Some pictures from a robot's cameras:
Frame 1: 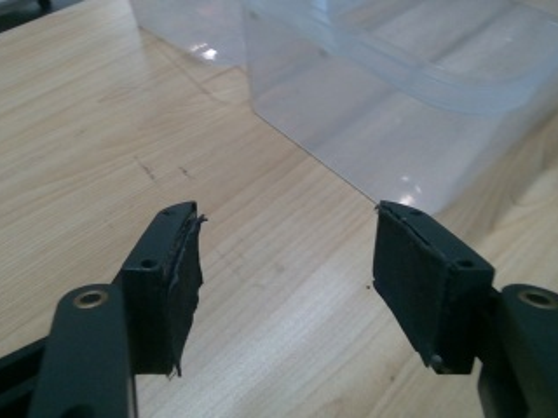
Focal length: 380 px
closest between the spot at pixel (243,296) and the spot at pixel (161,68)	The spot at pixel (243,296).
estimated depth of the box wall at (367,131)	222 mm.
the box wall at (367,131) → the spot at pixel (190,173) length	123 mm.
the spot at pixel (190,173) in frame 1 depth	266 mm.
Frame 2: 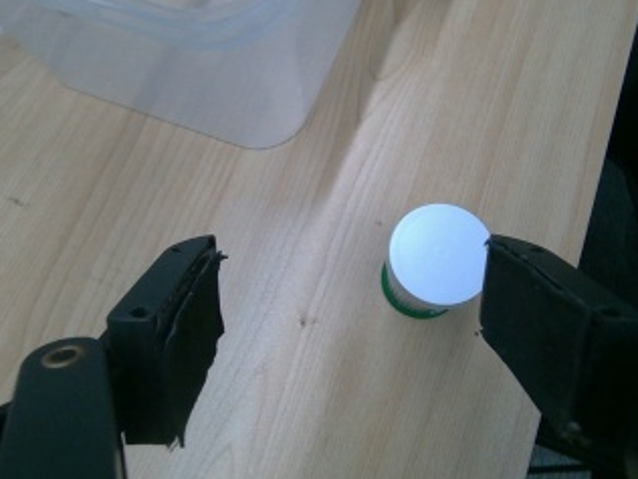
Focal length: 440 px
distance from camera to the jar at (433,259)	169 mm.
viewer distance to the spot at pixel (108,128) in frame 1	293 mm.
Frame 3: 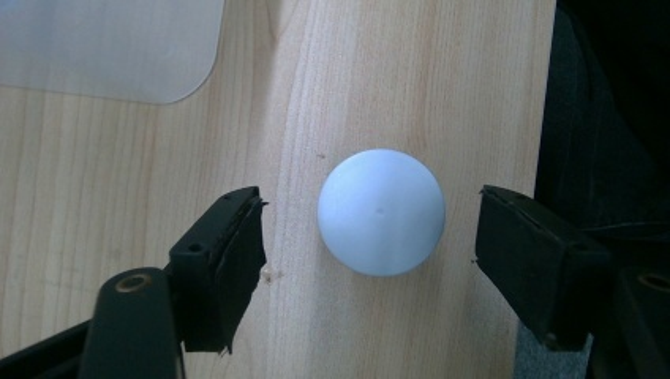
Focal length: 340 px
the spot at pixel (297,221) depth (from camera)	165 mm.
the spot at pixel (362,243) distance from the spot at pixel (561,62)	214 mm.
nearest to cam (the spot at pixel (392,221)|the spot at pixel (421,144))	The spot at pixel (392,221).
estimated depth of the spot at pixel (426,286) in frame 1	80 mm.
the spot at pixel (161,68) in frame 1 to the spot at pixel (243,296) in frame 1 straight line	237 mm.
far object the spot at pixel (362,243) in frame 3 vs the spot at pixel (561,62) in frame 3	The spot at pixel (561,62) in frame 3.
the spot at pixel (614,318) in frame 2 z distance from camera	68 mm.
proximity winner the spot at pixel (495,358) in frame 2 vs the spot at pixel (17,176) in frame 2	The spot at pixel (495,358) in frame 2.
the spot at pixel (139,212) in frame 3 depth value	174 mm.
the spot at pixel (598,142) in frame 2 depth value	233 mm.
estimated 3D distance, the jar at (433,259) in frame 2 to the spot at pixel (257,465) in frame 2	125 mm.
